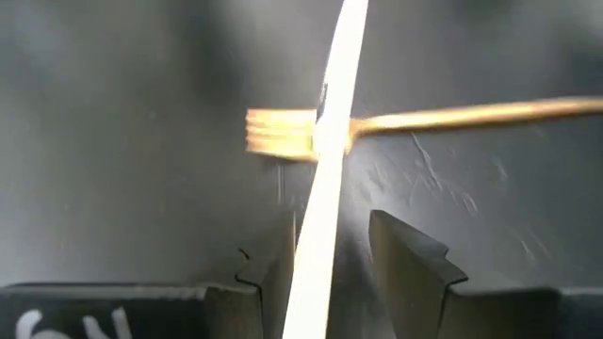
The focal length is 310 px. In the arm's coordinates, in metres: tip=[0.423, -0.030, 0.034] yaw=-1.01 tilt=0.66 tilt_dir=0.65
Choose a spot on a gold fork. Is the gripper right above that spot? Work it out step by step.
Gold fork: pixel (279, 127)
Spot straight below the gripper: (334, 230)
Offset right in the picture ≈ -0.026 m
Offset up in the picture ≈ 0.049 m
Picture right, in the arm's axes = (cos(yaw), sin(yaw)) = (cos(-1.01), sin(-1.01)) = (0.532, -0.847)
Picture up, in the arm's axes = (-sin(yaw), cos(yaw)) = (0.847, 0.532)
Move = offset right * picture right + offset up * picture up = -0.026 * (0.532, -0.847) + 0.049 * (0.847, 0.532) = (0.028, 0.048) m
Goal = tip + move = (0.423, -0.030) + (0.028, 0.048) = (0.451, 0.018) m
Distance to move = sqrt(0.028^2 + 0.048^2) = 0.056 m
Lined up (within 0.02 m)? 0.056 >= 0.02, so no
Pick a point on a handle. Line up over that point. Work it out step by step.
Handle: pixel (497, 113)
Spot straight below the gripper: (334, 230)
Offset right in the picture ≈ 0.079 m
Offset up in the picture ≈ 0.054 m
Picture right, in the arm's axes = (cos(yaw), sin(yaw)) = (cos(-1.01), sin(-1.01)) = (0.532, -0.847)
Picture up, in the arm's axes = (-sin(yaw), cos(yaw)) = (0.847, 0.532)
Move = offset right * picture right + offset up * picture up = 0.079 * (0.532, -0.847) + 0.054 * (0.847, 0.532) = (0.088, -0.038) m
Goal = tip + move = (0.423, -0.030) + (0.088, -0.038) = (0.511, -0.068) m
Distance to move = sqrt(0.088^2 + (-0.038)^2) = 0.096 m
Lined up to begin with (within 0.02 m)? 0.096 >= 0.02, so no
